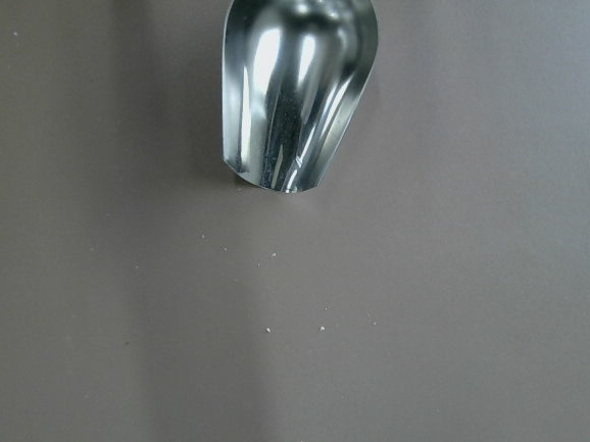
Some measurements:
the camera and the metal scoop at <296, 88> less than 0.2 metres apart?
nope
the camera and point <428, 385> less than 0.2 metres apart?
nope
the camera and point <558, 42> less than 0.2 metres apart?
nope
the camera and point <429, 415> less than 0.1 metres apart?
nope
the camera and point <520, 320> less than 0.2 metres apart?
nope
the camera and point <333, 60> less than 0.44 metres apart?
yep
